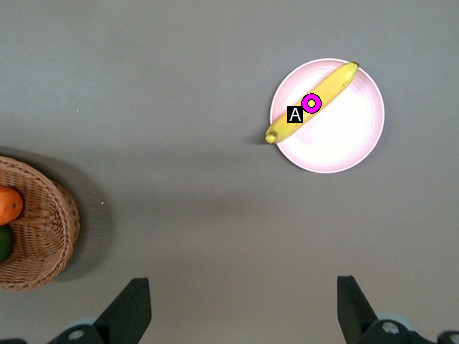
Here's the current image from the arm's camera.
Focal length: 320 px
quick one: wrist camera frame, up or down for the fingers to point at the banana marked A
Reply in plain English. Move up in the image.
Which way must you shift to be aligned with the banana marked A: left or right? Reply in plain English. Easy: right.
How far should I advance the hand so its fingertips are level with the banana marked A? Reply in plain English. About 37.7 centimetres along the axis.
